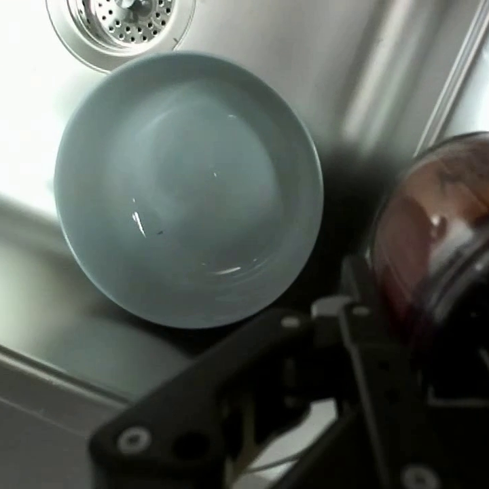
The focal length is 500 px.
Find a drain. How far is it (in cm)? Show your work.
Location: (109, 31)
Edge pixels: (58, 35), (181, 35)
Apparent span = 181 - 58 = 123 px
Physical span: about 9.7 cm
Distance = focal length * physical span / apparent span = 500 * 9.7 / 123 = 39.4 cm
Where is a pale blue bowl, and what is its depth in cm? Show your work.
Location: (188, 177)
Edge pixels: (91, 93), (286, 289)
Apparent span = sqrt((286 - 91)^2 + (289 - 93)^2) = 276 px
Physical span: about 19.6 cm
Distance = focal length * physical span / apparent span = 500 * 19.6 / 276 = 35.5 cm
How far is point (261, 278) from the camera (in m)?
0.365
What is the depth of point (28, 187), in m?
0.404
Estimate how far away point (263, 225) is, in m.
0.374
